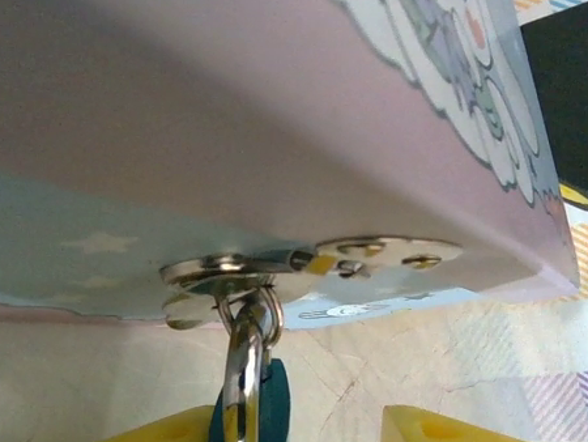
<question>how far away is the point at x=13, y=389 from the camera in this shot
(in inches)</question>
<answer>3.2 in</answer>
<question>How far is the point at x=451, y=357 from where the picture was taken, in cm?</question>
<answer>24.9 cm</answer>
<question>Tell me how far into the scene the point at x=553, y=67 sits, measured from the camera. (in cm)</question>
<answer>14.0 cm</answer>
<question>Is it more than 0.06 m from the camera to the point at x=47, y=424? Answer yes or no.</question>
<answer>Yes</answer>
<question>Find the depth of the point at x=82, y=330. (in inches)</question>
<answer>3.7 in</answer>
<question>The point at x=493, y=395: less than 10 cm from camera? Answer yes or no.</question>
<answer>No</answer>
